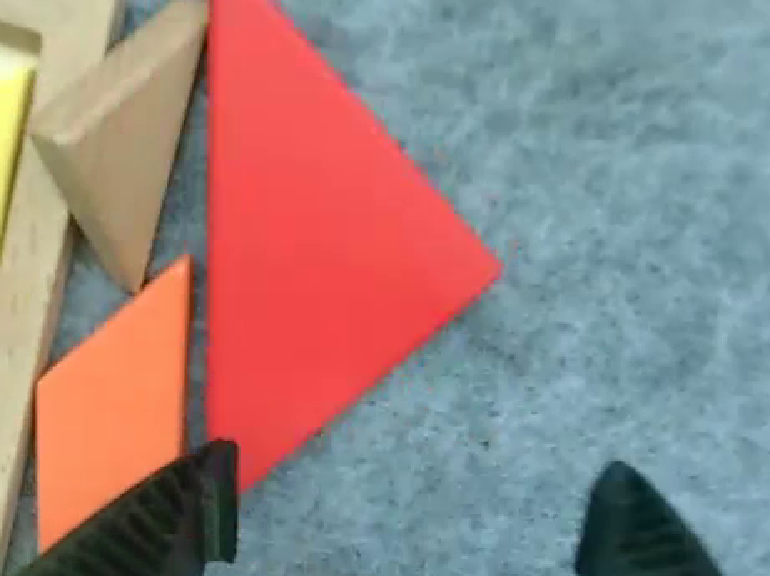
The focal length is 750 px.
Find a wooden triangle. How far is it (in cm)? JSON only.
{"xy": [126, 127], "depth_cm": 11.1}
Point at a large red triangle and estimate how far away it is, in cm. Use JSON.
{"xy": [309, 271], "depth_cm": 12.2}
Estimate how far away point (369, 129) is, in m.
0.116
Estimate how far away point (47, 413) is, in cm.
13.0
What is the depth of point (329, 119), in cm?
11.5
